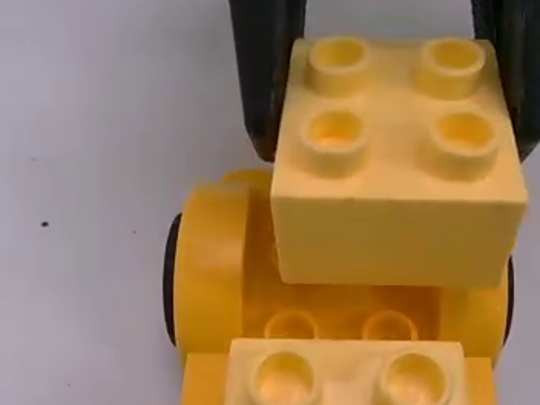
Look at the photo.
How much more depth does the spot at (75, 39) have than the spot at (507, 40) (cm)?
10.0 cm.
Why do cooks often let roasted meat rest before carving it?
Resting helps the meat hold on to its juices when it is cut.
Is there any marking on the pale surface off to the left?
Yes, there is a small dark speck on it.
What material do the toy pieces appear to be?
Molded plastic
Report the depth value at the loose block at (398, 172). Report lengths in cm.
Its depth is about 7.8 cm.
Check: the spot at (418, 322) nearer than 20 cm to camera?
yep
The wheeled chassis at (335, 307) and the spot at (117, 212): how much farther off is the second one (cm)?
3.9 cm farther.
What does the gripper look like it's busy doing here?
It seems to be placing a toy block onto, or lifting it off, a wheeled toy base.
